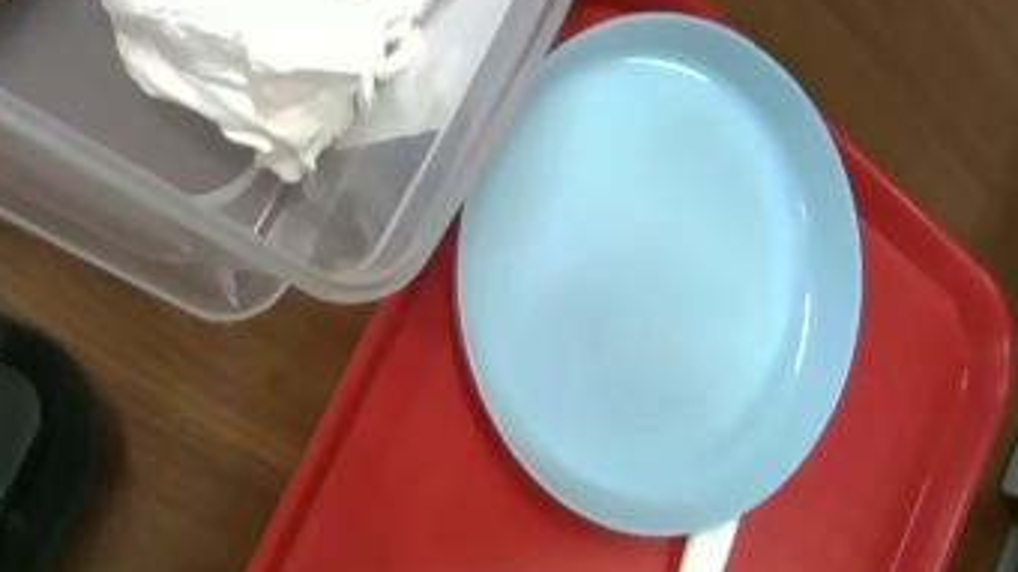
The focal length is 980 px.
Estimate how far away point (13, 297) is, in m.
0.268
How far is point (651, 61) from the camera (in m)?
0.353
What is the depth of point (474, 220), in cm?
32.4
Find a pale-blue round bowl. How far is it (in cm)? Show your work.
Location: (663, 274)
Endpoints: (552, 488), (780, 67)
Apparent size = sqrt((780 - 552)**2 + (488 - 67)**2) = 479 px
Physical size ~ 18.1 cm
Distance from the camera = focal length * physical size / apparent size = 980 * 18.1 / 479 = 37.0 cm
